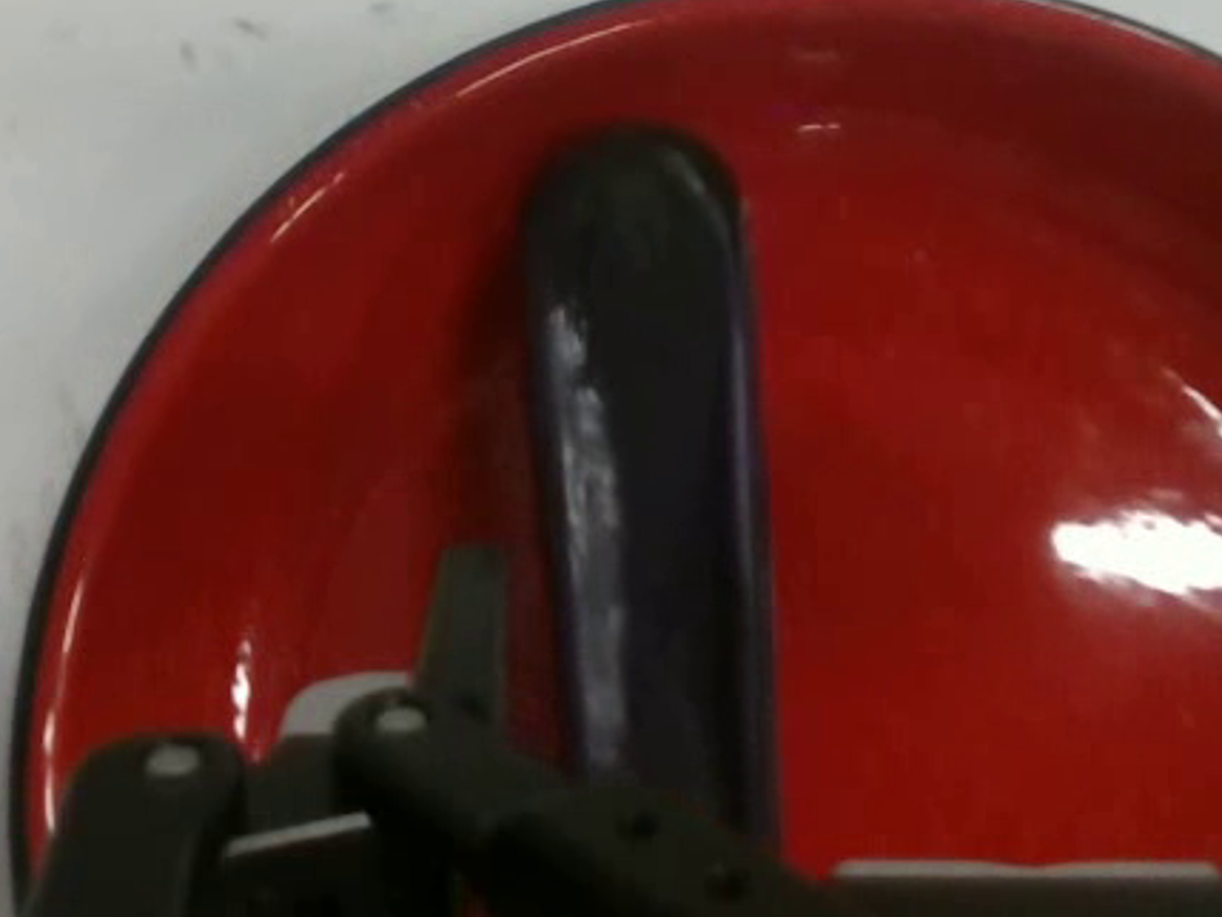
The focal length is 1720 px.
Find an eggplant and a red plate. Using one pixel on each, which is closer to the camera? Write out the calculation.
Eggplant: pixel (642, 434), depth: about 27.0 cm
Red plate: pixel (1049, 263), depth: about 30.6 cm
Depths: 27.0 < 30.6
Answer: eggplant
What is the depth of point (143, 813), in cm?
11.5
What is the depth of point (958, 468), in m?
0.295
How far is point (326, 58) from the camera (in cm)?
33.5
